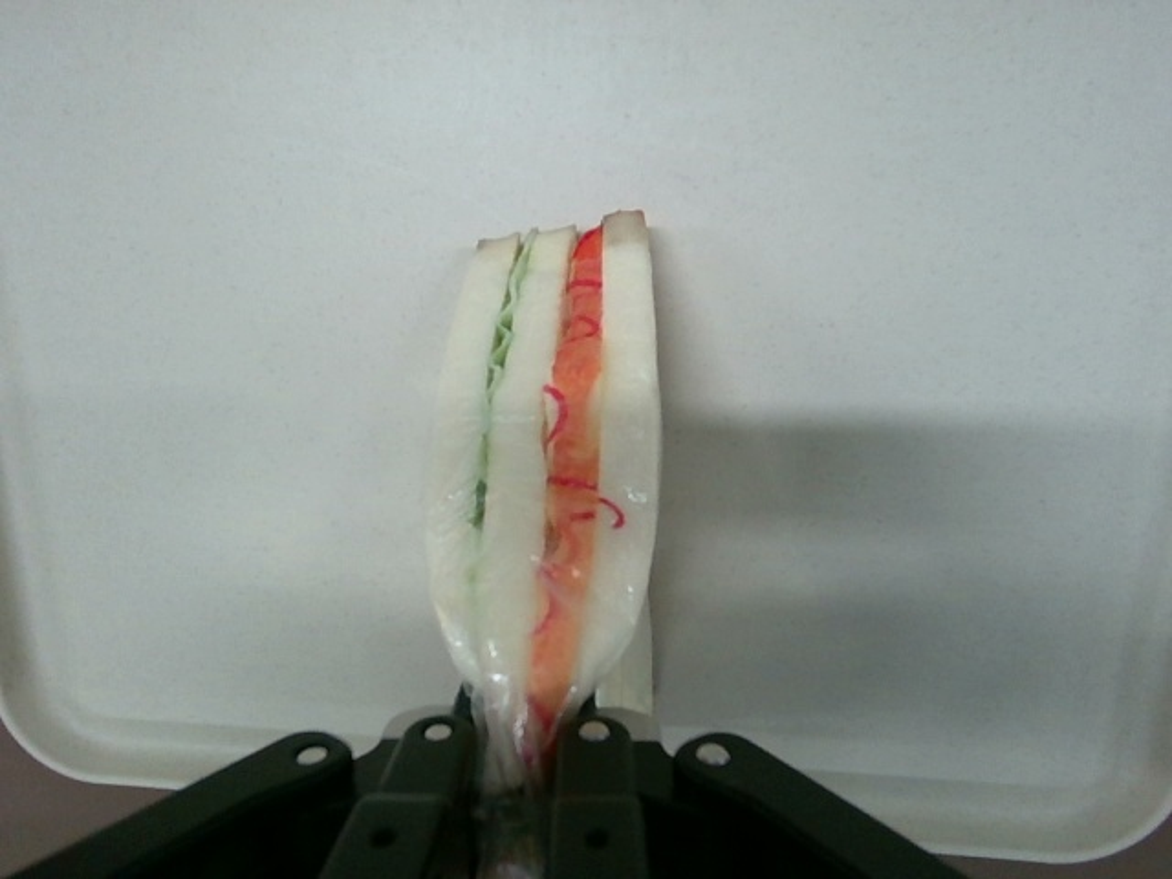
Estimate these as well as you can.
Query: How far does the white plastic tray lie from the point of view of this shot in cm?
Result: 19.2 cm
